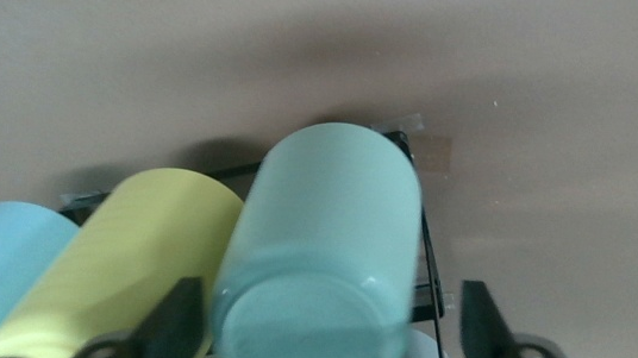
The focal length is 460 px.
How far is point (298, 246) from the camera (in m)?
0.13
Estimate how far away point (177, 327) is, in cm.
12.9
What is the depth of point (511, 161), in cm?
27.9
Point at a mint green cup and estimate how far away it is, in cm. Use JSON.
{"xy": [323, 259], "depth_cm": 12.9}
